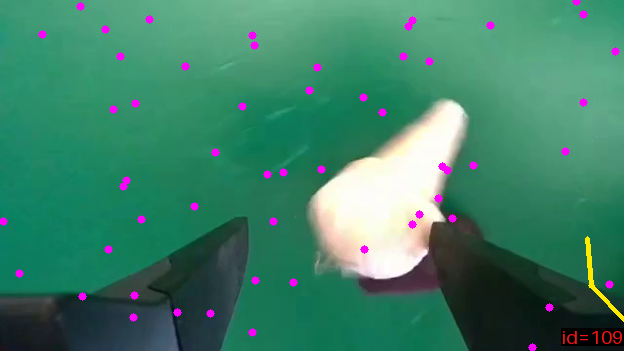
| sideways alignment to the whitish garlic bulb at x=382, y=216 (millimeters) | right 13 |
